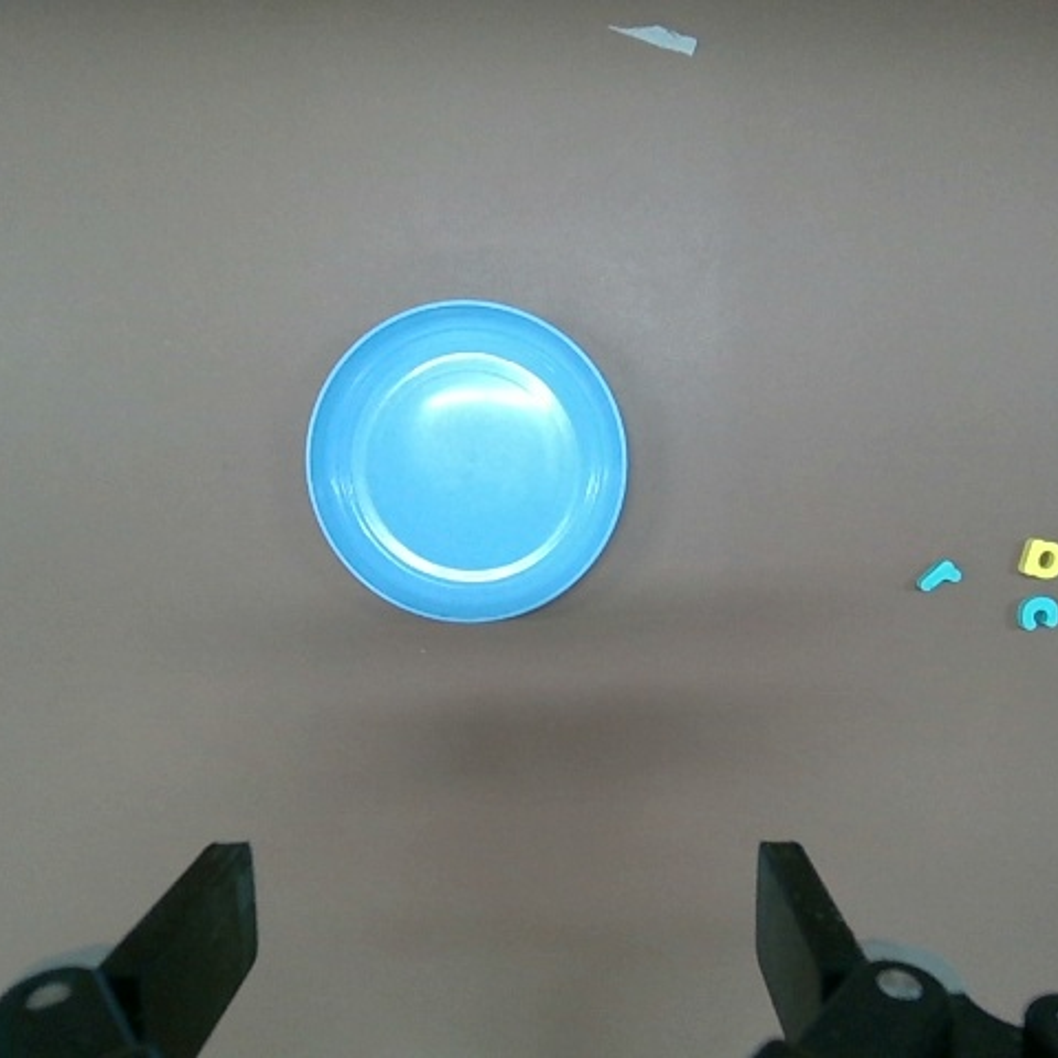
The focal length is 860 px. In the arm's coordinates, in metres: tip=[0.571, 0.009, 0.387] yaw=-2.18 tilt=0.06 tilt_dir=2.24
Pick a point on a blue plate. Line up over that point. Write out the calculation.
Blue plate: pixel (468, 457)
Where the gripper would land: (557, 546)
Gap right in the image ≈ -0.055 m
Gap up in the image ≈ 0.058 m
Image right, in the arm's axes = (cos(yaw), sin(yaw)) = (cos(-2.18), sin(-2.18)) = (-0.572, -0.820)
Image up, in the arm's axes = (-sin(yaw), cos(yaw)) = (0.820, -0.572)
Move = gap right · image right + gap up · image up = -0.055 · (-0.572, -0.820) + 0.058 · (0.820, -0.572) = (0.079, 0.012) m
Goal = tip + move = (0.571, 0.009) + (0.079, 0.012) = (0.650, 0.021) m
Distance to move = √(0.079² + 0.012²) = 0.080 m
Lined up before the move (within 0.02 m)? 0.080 ≥ 0.02, so no
